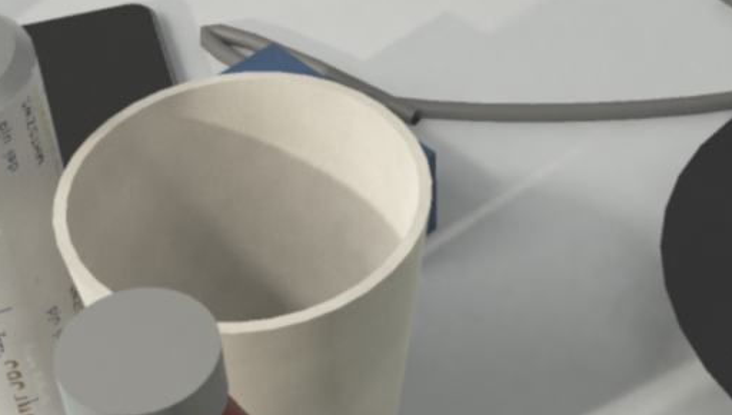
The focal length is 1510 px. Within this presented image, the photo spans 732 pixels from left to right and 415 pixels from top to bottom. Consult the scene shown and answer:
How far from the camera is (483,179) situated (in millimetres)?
525

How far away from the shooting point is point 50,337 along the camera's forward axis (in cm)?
41.3

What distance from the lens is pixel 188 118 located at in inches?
15.75

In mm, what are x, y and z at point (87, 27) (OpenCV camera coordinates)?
(-108, -69, 585)

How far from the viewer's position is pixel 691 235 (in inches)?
18.84

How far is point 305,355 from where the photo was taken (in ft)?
1.134

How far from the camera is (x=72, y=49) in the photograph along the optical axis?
0.576 meters

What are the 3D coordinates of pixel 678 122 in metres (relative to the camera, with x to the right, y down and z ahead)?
(0.112, -0.030, 0.543)

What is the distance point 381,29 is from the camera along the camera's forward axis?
23.22 inches

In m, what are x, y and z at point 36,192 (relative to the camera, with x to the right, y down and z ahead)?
(-0.084, -0.004, 0.383)

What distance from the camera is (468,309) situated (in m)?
0.482

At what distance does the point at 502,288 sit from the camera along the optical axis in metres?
0.488
